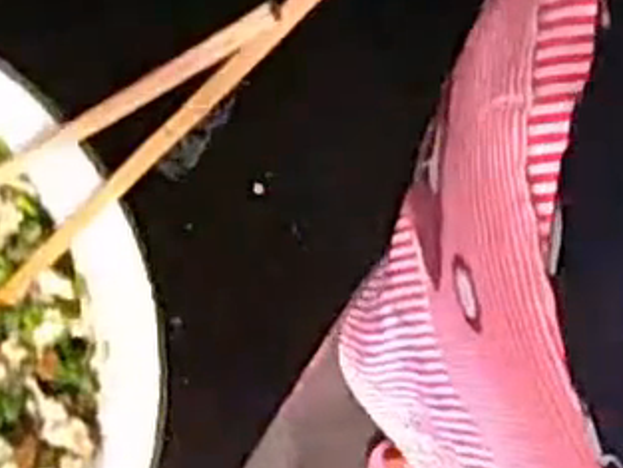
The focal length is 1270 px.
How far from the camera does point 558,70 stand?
0.361m

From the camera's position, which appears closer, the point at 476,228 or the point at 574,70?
the point at 574,70

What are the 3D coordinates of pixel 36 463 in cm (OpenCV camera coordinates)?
(-10.3, 8.6, 47.2)

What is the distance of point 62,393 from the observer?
0.478 meters

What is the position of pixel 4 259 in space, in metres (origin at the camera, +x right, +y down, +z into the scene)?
(-0.118, 0.010, 0.485)

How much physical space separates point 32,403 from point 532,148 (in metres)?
0.219

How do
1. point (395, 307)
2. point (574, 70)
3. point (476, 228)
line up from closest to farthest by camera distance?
point (574, 70), point (476, 228), point (395, 307)

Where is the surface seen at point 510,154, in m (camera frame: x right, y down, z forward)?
(0.059, -0.024, 0.379)

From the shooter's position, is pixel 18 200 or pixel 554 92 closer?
pixel 554 92

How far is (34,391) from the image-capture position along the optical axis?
1.563 feet

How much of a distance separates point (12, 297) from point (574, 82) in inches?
9.26

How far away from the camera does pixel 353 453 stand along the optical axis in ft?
4.244

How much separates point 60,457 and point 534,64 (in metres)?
0.232

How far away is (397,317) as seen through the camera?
0.580 meters

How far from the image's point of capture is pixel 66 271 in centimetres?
48.5

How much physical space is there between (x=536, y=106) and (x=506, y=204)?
0.033 metres

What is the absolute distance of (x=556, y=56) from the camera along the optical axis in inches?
14.30

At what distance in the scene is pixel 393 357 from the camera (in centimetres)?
61.7

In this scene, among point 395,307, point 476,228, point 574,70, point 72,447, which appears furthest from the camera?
point 395,307

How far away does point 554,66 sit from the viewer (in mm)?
362

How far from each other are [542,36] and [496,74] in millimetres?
27

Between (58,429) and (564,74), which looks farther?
(58,429)
